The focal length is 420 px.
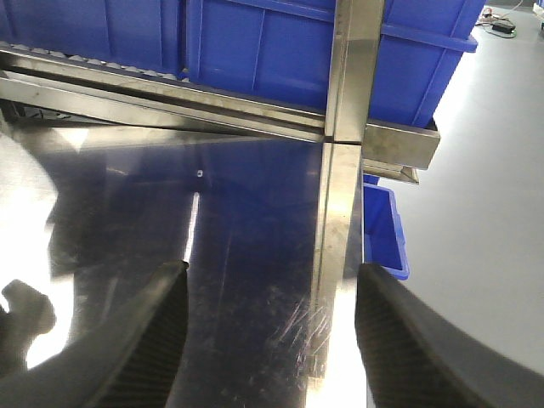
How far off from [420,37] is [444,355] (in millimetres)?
667

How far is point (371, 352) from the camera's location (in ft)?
0.356

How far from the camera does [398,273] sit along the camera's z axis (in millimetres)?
1387

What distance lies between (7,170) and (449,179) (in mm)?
1704

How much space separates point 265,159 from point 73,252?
29.6cm

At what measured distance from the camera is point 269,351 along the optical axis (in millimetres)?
375

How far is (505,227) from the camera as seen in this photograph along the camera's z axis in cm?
161.5

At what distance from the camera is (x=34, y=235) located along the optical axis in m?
0.497

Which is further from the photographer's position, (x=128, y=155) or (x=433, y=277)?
(x=433, y=277)

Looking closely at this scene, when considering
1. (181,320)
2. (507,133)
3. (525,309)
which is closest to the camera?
(181,320)

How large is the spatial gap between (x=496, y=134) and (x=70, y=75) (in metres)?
2.088

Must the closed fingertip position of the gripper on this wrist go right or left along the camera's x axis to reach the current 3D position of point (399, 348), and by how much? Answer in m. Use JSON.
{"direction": "right", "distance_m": 0.026}

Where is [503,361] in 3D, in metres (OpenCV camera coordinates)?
(0.040, 0.029, 0.073)

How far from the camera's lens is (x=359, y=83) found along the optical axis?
0.626 m

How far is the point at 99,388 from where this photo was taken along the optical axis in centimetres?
6.3

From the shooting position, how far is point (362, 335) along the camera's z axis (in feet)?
0.388

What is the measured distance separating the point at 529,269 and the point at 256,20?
1304 mm

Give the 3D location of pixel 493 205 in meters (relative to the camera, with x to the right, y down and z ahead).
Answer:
(0.888, 0.058, 1.713)

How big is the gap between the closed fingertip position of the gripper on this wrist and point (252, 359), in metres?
0.275

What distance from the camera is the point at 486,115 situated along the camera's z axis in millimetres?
2366

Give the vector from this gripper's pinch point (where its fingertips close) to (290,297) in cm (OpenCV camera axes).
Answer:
(1.8, 7.8, 30.3)

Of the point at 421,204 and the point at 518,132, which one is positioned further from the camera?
the point at 518,132

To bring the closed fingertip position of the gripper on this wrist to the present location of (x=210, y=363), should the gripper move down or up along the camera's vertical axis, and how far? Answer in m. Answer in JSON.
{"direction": "down", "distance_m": 0.119}

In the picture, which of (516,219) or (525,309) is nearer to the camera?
(525,309)

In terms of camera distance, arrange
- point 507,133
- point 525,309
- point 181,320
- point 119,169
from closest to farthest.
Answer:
point 181,320 → point 119,169 → point 525,309 → point 507,133

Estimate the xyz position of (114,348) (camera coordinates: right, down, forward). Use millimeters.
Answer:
(-28, 28, 76)

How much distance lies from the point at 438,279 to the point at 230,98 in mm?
1045
